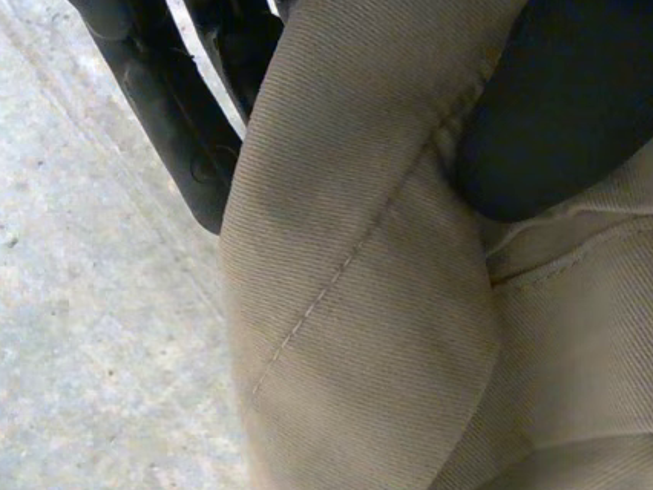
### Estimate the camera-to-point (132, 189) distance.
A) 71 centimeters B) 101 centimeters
A) 71 centimeters

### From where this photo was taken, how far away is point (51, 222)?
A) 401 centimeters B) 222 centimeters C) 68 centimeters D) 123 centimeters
C) 68 centimeters

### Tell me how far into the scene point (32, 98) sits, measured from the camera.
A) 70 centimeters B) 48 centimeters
A) 70 centimeters

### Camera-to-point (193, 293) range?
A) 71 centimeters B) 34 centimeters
A) 71 centimeters

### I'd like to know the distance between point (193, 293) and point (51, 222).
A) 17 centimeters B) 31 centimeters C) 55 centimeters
A) 17 centimeters

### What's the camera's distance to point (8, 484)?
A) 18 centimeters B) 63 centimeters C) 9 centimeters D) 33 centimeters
B) 63 centimeters

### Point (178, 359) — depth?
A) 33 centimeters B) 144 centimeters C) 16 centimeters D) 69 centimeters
D) 69 centimeters

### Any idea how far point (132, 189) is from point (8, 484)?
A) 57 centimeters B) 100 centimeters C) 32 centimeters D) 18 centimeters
C) 32 centimeters

